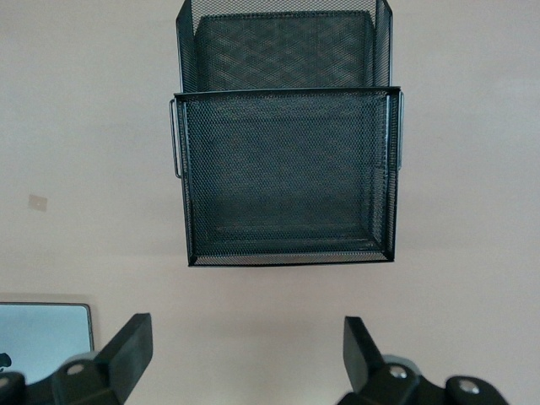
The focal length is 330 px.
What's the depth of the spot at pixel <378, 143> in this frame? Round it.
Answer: Around 16in.
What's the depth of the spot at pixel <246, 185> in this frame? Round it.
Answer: Around 20in.
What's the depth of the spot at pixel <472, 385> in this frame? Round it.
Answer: Around 4in.
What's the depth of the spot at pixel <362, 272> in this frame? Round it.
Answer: Around 22in.
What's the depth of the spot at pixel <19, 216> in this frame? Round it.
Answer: Around 21in.
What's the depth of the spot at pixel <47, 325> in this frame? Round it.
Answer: Around 22in.
